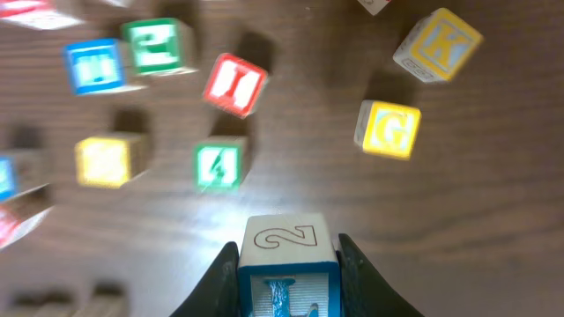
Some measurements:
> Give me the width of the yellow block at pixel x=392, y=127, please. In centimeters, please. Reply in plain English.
My estimate is 3.1 centimeters.
